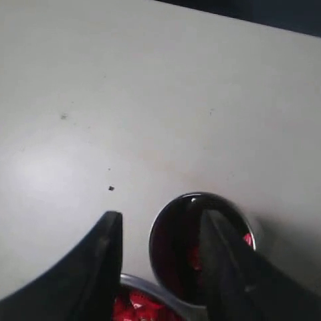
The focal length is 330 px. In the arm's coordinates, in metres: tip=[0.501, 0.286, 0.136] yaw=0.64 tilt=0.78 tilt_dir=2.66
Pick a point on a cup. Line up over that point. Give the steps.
Cup: pixel (174, 234)
Where the gripper would land: (239, 249)
Error right in the picture ≈ -0.034 m
Error up in the picture ≈ 0.008 m
Picture right, in the arm's axes = (cos(yaw), sin(yaw)) = (cos(0.64), sin(0.64)) = (0.802, 0.597)
Picture up, in the arm's axes = (-sin(yaw), cos(yaw)) = (-0.597, 0.802)
Move = error right · picture right + error up · picture up = -0.034 · (0.802, 0.597) + 0.008 · (-0.597, 0.802) = (-0.032, -0.014) m
Target = tip + move = (0.501, 0.286) + (-0.032, -0.014) = (0.469, 0.272) m
Distance to move = √((-0.032)² + (-0.014)²) = 0.035 m
Lined up to begin with (within 0.02 m)? 0.035 ≥ 0.02, so no
